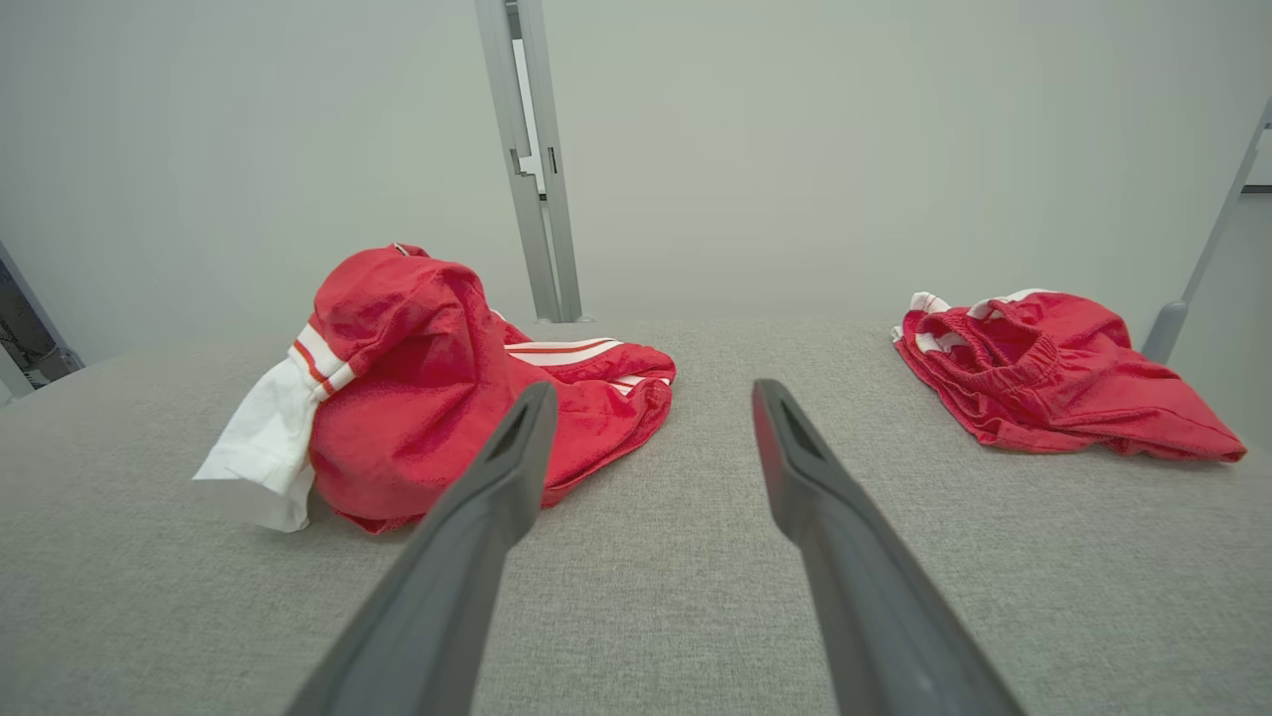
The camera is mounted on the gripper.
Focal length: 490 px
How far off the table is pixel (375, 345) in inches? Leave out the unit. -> 4.1
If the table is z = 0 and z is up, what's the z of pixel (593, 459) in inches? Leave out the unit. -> 0.7
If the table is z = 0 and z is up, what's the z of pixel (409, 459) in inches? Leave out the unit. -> 2.3
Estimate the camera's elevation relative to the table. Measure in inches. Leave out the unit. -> 8.1
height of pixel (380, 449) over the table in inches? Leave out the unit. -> 2.6
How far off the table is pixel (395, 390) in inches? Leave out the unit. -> 3.3
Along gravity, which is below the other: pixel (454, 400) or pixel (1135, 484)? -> pixel (1135, 484)
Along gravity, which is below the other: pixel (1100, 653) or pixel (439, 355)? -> pixel (1100, 653)
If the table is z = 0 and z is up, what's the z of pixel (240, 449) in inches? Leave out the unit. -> 2.6
